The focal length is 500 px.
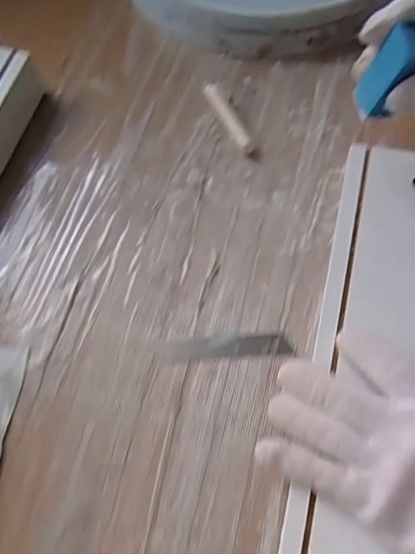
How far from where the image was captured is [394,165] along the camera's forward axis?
41.8 centimetres

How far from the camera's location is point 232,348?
0.362 metres

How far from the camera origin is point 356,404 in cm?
29.4

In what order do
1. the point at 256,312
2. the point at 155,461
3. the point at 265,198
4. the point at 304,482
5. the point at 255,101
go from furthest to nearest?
the point at 255,101, the point at 265,198, the point at 256,312, the point at 155,461, the point at 304,482

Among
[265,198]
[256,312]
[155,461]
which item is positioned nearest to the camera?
[155,461]

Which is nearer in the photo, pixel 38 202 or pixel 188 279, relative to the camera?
pixel 188 279

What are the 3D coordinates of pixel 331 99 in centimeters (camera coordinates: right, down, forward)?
(11.3, -15.4, 47.9)

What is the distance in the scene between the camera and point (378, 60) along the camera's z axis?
0.343 meters

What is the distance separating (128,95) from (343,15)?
209 mm

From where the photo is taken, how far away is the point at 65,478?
0.319 meters

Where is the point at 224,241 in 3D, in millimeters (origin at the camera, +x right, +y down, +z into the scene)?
(15, -24, 409)

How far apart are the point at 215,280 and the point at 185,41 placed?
253mm

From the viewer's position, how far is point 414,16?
32.3cm

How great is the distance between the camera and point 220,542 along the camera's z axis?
0.969 ft

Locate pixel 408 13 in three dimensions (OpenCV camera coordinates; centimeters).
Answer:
(12.0, -15.1, 32.1)

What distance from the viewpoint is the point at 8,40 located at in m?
0.785

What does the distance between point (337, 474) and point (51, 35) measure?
0.712 meters

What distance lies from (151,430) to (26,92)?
336 millimetres

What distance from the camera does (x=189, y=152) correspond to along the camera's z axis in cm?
46.1

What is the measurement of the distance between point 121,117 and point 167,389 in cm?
29.1

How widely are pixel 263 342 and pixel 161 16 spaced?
34.8cm

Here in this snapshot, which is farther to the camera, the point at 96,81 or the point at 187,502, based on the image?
the point at 96,81

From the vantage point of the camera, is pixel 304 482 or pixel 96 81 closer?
pixel 304 482
